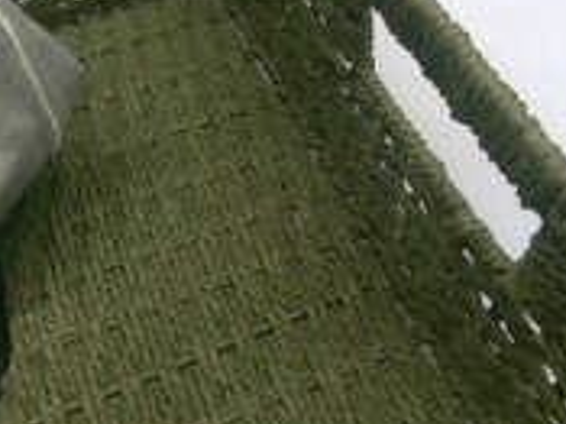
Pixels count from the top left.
The camera sees the basket floor at (231, 367) at a depth of 23.4 cm.
Weighing point (405, 8) against point (312, 212) for camera distance, the nearer is point (405, 8).
Between point (431, 121) and point (218, 331), the lens is nearest to point (218, 331).
When point (134, 315) and point (480, 114) are compared by distance to the camera, the closer is point (480, 114).
The distance between the camera and point (108, 163) comes out to 27.9 cm.
